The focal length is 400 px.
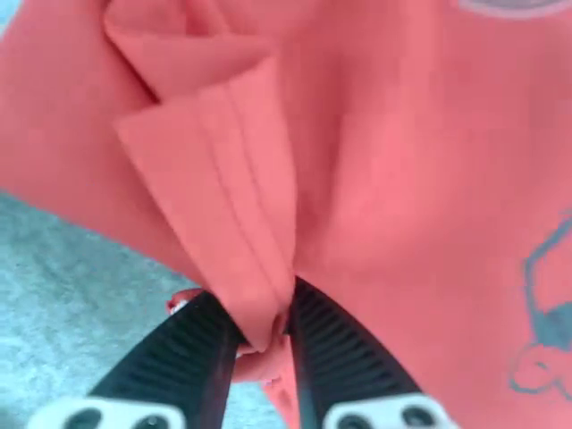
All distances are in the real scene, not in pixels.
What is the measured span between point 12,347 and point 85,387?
37 millimetres

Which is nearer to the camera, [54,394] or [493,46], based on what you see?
[493,46]

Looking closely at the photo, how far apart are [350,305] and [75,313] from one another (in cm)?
11.1

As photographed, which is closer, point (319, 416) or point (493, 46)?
point (319, 416)

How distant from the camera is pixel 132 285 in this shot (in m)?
0.157

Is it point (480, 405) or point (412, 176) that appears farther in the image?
point (480, 405)

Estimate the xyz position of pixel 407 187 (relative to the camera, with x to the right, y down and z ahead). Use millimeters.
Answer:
(36, -9, 131)

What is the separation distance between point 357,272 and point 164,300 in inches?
3.03

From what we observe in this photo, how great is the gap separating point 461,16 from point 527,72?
0.025m

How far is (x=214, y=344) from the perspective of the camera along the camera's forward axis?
0.097 m

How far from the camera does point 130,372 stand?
3.27 inches

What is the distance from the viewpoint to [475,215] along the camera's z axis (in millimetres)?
134

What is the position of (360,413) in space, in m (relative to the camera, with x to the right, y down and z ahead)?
(0.012, 0.036, 0.073)

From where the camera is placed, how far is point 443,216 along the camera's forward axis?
13.6cm

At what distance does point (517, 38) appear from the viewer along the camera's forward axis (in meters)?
0.107

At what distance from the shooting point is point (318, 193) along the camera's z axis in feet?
0.434

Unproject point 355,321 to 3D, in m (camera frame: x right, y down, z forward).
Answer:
(0.016, 0.028, 0.105)

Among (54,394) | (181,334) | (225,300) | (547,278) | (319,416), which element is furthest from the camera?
(54,394)

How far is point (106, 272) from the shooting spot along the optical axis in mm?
154

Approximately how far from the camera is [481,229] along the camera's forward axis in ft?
0.447

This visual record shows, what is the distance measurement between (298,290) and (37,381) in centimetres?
14.7

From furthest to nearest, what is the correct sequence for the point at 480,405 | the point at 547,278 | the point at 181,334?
the point at 480,405, the point at 547,278, the point at 181,334

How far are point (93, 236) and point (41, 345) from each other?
67 mm
